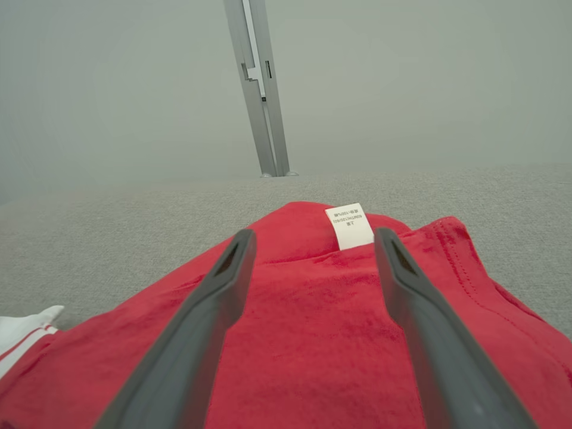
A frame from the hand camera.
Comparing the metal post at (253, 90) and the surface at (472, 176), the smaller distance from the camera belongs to the surface at (472, 176).
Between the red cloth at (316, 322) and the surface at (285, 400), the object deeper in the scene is the red cloth at (316, 322).
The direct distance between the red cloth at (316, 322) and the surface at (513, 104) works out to 0.712 meters.
